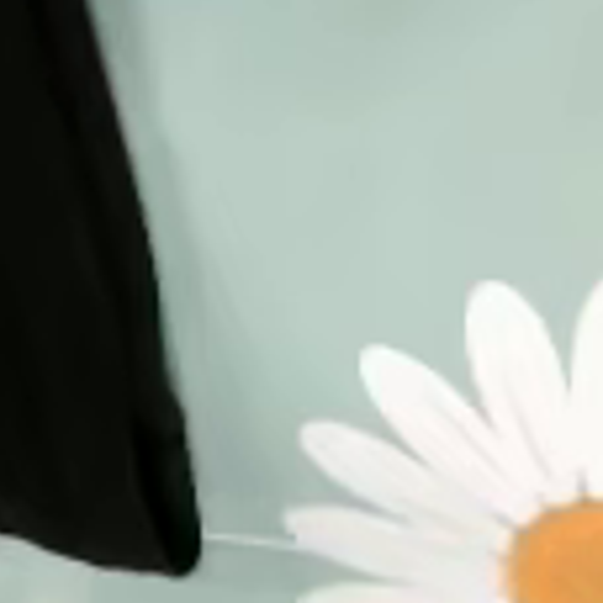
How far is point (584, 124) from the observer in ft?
0.629

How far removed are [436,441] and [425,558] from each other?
29mm

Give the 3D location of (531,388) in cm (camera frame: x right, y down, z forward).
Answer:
(3.9, 1.5, 21.6)

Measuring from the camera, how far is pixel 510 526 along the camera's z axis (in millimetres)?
231

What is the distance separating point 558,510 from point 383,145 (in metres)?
0.076

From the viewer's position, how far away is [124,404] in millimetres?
235

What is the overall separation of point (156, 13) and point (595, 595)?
0.132 meters

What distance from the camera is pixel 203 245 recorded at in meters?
0.216

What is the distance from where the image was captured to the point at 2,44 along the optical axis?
0.201 meters

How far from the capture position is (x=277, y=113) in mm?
201

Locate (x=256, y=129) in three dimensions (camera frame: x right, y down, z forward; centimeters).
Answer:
(-0.8, -2.8, 20.3)

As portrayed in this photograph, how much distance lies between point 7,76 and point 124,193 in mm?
27

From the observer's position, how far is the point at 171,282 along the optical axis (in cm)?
22.2

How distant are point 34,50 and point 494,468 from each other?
0.109 meters

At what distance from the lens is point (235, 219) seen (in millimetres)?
212

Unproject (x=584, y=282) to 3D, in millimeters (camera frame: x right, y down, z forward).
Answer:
(45, -2, 204)

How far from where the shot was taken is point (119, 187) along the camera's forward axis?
21.2 centimetres

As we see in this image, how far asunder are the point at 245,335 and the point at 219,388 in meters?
0.014
